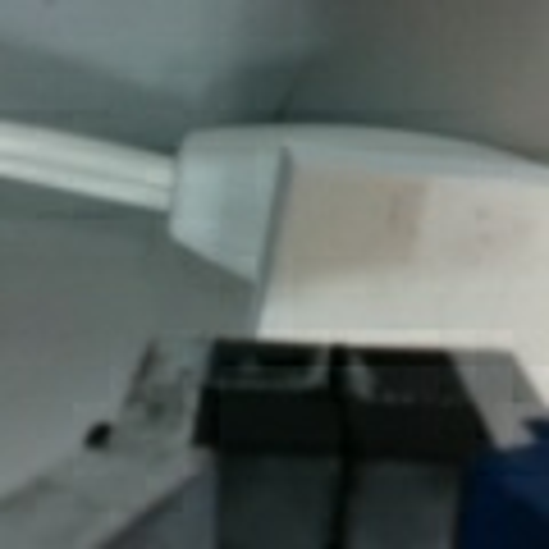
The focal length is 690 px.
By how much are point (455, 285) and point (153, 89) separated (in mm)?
45

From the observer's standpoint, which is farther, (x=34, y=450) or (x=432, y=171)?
(x=34, y=450)

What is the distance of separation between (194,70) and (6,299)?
4.4 centimetres

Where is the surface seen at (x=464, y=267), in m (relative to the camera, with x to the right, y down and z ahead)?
(0.018, -0.003, 0.074)

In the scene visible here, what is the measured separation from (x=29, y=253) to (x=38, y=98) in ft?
0.075

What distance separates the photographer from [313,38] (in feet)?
0.282

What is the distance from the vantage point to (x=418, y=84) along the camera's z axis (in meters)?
0.089

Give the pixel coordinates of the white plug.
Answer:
(345,235)

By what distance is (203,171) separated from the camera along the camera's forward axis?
81mm

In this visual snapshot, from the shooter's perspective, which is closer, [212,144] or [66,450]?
[212,144]

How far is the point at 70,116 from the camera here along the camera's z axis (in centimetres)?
8.8

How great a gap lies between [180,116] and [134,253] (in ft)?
0.071

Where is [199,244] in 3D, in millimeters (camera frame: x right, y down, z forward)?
(-12, -6, 86)

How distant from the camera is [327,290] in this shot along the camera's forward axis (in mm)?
73

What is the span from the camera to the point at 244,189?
8.0cm

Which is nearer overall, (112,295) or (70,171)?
(70,171)

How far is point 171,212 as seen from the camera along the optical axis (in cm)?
8.5

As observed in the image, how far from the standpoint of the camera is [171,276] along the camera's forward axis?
0.102 meters
